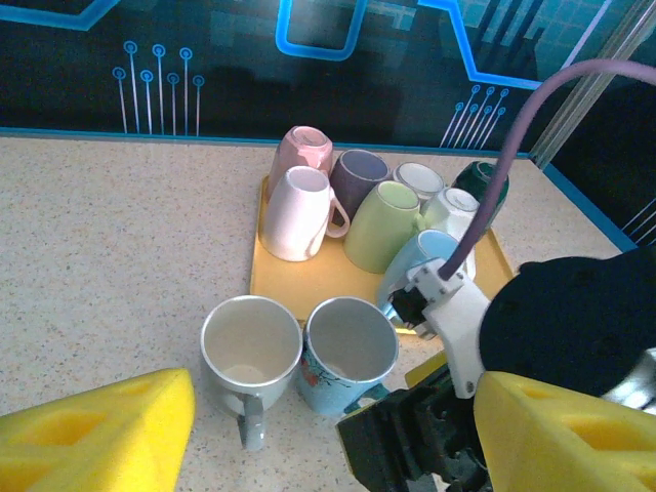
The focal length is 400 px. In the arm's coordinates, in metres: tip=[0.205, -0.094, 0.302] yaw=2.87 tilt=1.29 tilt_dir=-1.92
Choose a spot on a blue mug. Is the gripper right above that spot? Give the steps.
Blue mug: at (346, 354)
Going straight down, the gripper lands: below the picture
Gap right in the picture: about 0.083 m
Gap up in the picture: about 0.169 m
Picture right, in the arm's axes = (cos(yaw), sin(yaw)) = (cos(2.87), sin(2.87)) = (-0.963, 0.268)
Picture up, in the arm's axes = (-sin(yaw), cos(yaw)) = (-0.268, -0.963)
Move = gap right * picture right + gap up * picture up = 0.083 * (-0.963, 0.268) + 0.169 * (-0.268, -0.963) = (-0.125, -0.141) m
Target = tip + move = (0.205, -0.094) + (-0.125, -0.141) = (0.080, -0.235) m
Distance to move = sqrt((-0.125)^2 + (-0.141)^2) = 0.188 m
Lined up (within 0.02 m)? 0.188 >= 0.02, so no
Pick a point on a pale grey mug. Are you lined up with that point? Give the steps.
Pale grey mug: at (249, 357)
Going straight down, the gripper lands: below the picture
Gap right in the picture: about -0.012 m
Gap up in the picture: about 0.160 m
Picture right, in the arm's axes = (cos(yaw), sin(yaw)) = (cos(2.87), sin(2.87)) = (-0.963, 0.268)
Picture up, in the arm's axes = (-sin(yaw), cos(yaw)) = (-0.268, -0.963)
Move = gap right * picture right + gap up * picture up = -0.012 * (-0.963, 0.268) + 0.160 * (-0.268, -0.963) = (-0.031, -0.157) m
Target = tip + move = (0.205, -0.094) + (-0.031, -0.157) = (0.174, -0.251) m
Distance to move = sqrt((-0.031)^2 + (-0.157)^2) = 0.160 m
Lined up (within 0.02 m)? 0.160 >= 0.02, so no
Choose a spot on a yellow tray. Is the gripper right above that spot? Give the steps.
Yellow tray: at (308, 282)
Going straight down, the gripper lands: below the picture
Gap right in the picture: about 0.043 m
Gap up in the picture: about 0.281 m
Picture right, in the arm's axes = (cos(yaw), sin(yaw)) = (cos(2.87), sin(2.87)) = (-0.963, 0.268)
Picture up, in the arm's axes = (-sin(yaw), cos(yaw)) = (-0.268, -0.963)
Move = gap right * picture right + gap up * picture up = 0.043 * (-0.963, 0.268) + 0.281 * (-0.268, -0.963) = (-0.117, -0.259) m
Target = tip + move = (0.205, -0.094) + (-0.117, -0.259) = (0.088, -0.353) m
Distance to move = sqrt((-0.117)^2 + (-0.259)^2) = 0.284 m
Lined up (within 0.02 m)? 0.284 >= 0.02, so no
